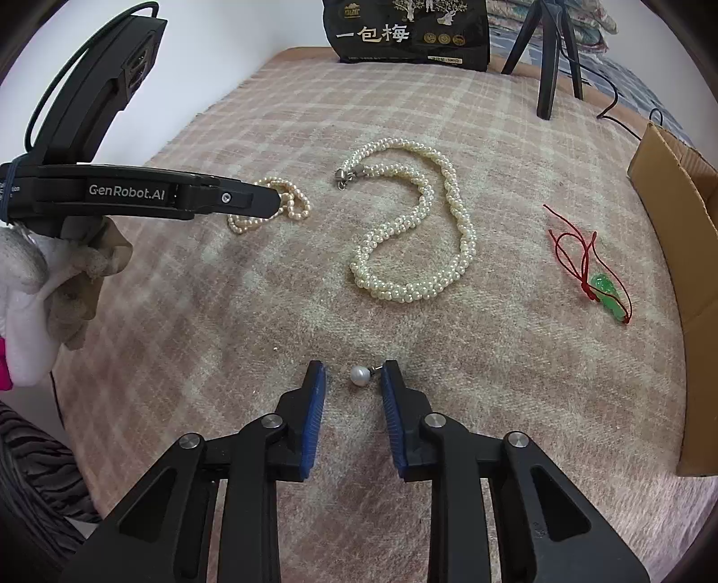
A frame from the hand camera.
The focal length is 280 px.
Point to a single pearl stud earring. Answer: (x=360, y=376)
